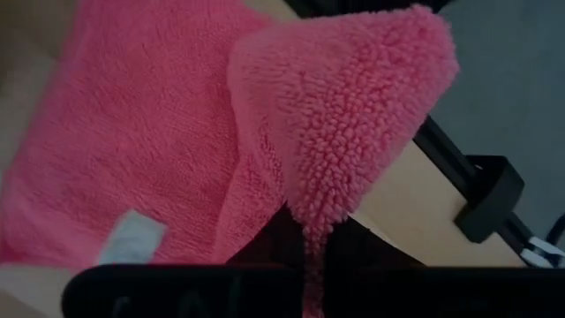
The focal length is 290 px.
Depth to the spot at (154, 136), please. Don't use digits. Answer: fourteen centimetres
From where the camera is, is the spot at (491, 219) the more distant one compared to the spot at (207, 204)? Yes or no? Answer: yes
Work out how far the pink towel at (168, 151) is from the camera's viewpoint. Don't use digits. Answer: fourteen centimetres
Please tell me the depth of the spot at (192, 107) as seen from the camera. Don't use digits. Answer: fourteen centimetres
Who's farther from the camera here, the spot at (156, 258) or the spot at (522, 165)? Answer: the spot at (522, 165)
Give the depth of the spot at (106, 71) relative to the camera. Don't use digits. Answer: thirteen centimetres
